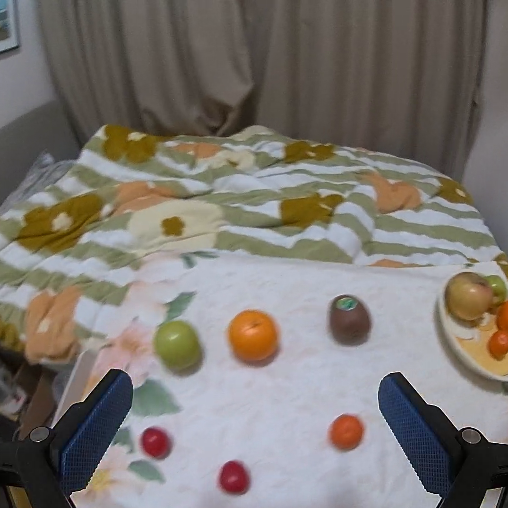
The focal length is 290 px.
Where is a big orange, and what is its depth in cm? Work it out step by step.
Location: (252, 331)
Opposite edges: (249, 310), (257, 361)
Size in pixels = √((257 − 249)² + (361 − 310)²) = 52 px
Physical size ≈ 5.7 cm
Depth = focal length × physical size ÷ size in pixels = 290 × 5.7 ÷ 52 = 31.8 cm
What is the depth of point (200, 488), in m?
0.238
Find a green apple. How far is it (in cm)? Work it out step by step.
Location: (176, 340)
Opposite edges: (166, 322), (188, 367)
Size in pixels = √((188 − 166)² + (367 − 322)²) = 50 px
Physical size ≈ 5.6 cm
Depth = focal length × physical size ÷ size in pixels = 290 × 5.6 ÷ 50 = 32.5 cm
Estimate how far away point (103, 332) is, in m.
0.598
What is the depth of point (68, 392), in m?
0.262
